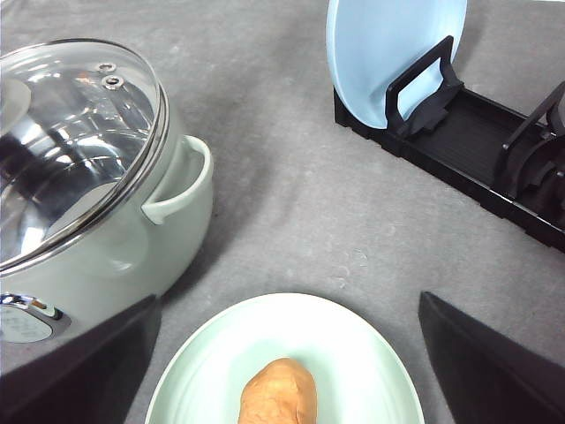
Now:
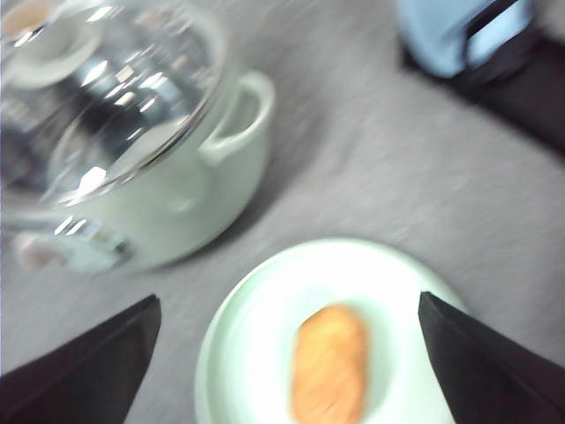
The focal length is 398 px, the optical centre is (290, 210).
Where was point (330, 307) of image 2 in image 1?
[278, 361]
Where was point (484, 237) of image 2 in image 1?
[418, 280]
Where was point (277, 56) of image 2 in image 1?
[220, 112]
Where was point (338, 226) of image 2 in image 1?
[283, 276]
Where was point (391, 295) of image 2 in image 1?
[336, 343]
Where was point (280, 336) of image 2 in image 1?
[228, 395]
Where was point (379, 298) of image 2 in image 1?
[324, 347]
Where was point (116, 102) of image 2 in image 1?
[54, 161]
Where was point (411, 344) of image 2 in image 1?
[357, 392]
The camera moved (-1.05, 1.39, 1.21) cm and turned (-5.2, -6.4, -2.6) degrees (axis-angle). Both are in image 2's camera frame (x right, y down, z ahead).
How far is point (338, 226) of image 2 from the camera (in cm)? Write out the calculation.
Same point in image 1: (283, 276)
Lens distortion: small
With the camera's turn undone = (283, 276) rotated by (5.2, 6.4, 2.6) degrees = (325, 240)
Disparity in y = 240 - 226 = 14 px
Pixels from centre = 240 - 210 = 30 px
Depth = (focal length * move down - pixels from centre * move ahead) / disparity = (398 * 1.39 - 30 * 1.21) / 14 = (553.22 - 36.3) / 14 = 516.92 / 14 = 36.9 cm
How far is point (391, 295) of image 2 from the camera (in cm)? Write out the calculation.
Same point in image 1: (336, 343)
Lens distortion: small
With the camera's turn undone = (336, 343) rotated by (5.2, 6.4, 2.6) degrees = (375, 309)
Disparity in x = 375 - 391 = -16 px
Pixels from centre = 375 - 290 = 85 px
Depth = (focal length * move right - pixels from centre * move ahead) / disparity = (398 * (-1.05) - 85 * 1.21) / (-16) = (-417.9 - 102.85) / (-16) = -520.75 / (-16) = 32.5 cm
